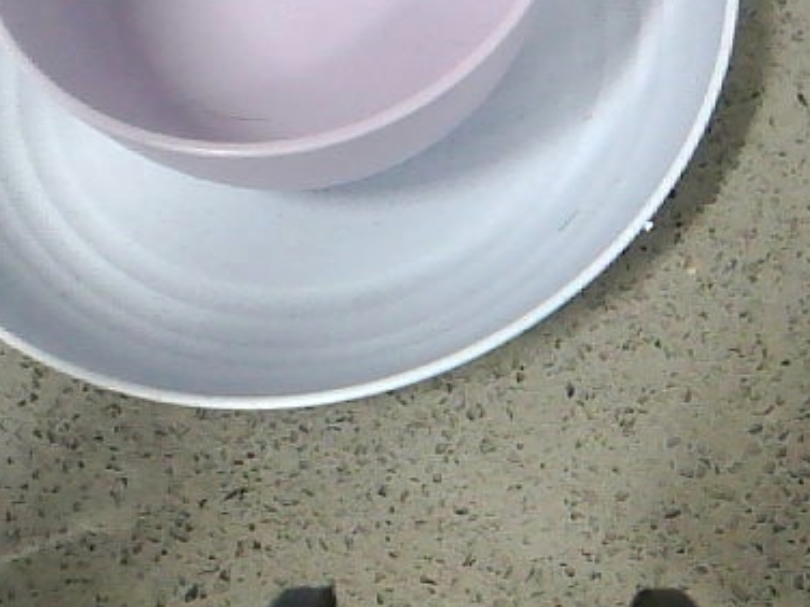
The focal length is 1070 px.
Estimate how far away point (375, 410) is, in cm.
25.8
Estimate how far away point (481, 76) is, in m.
0.224
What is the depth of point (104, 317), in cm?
25.5
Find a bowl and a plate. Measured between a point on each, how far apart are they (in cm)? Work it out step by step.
Bowl: at (276, 52), depth ≈ 28.1 cm
Plate: at (166, 285), depth ≈ 26.3 cm
Gap across the image ≈ 6.7 cm
Depth gap = 28.1 − 26.3 = 1.8 cm
Distance = √(gap across the image² + depth gap²) = √(6.7² + 1.8²) = 6.9 cm
